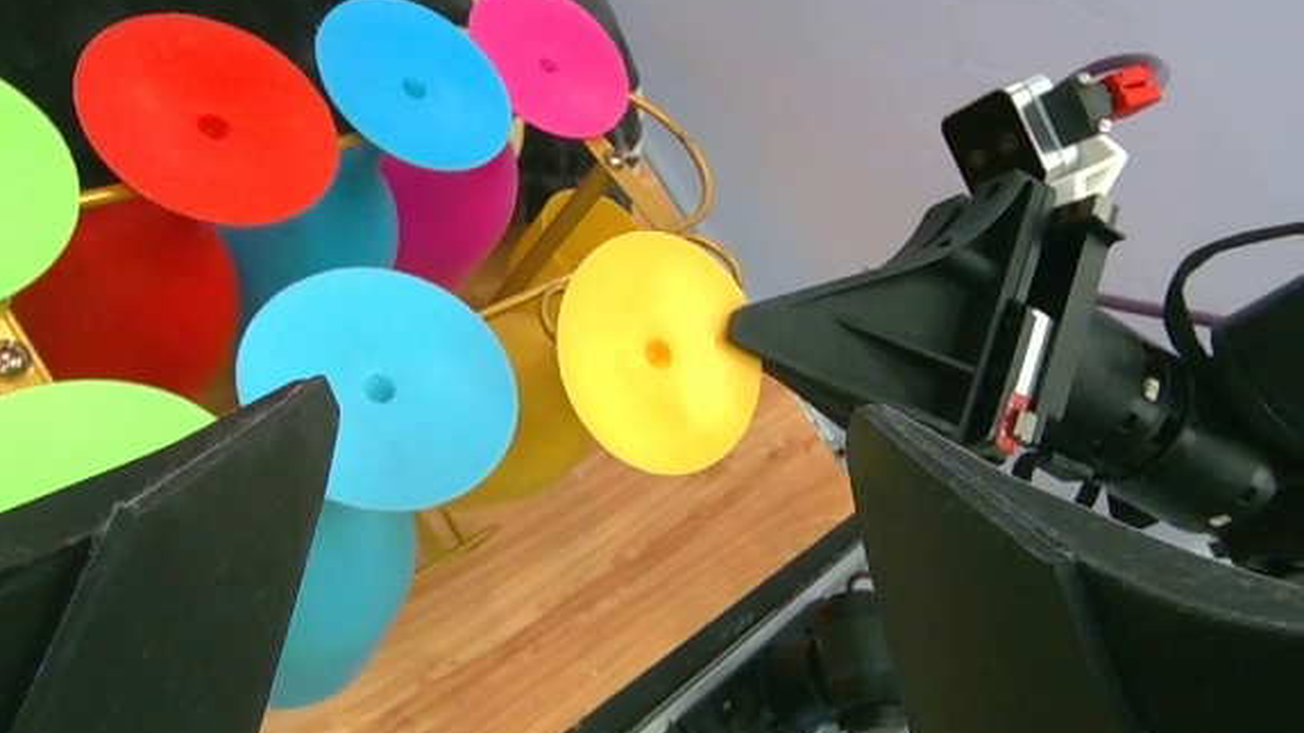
The breadth of the blue disc located at (413, 85) is about 0.076 metres.
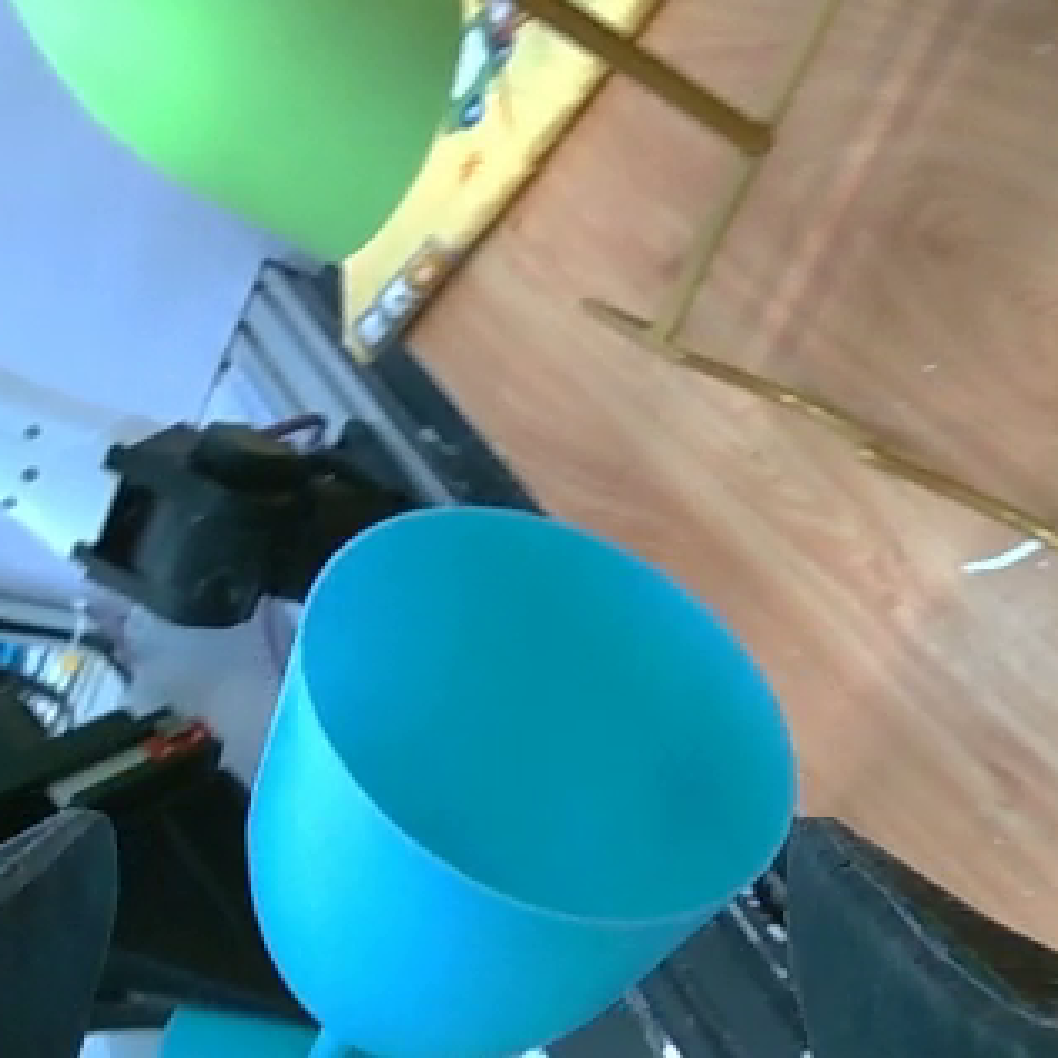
The breadth of the blue bowl is about 0.097 metres.
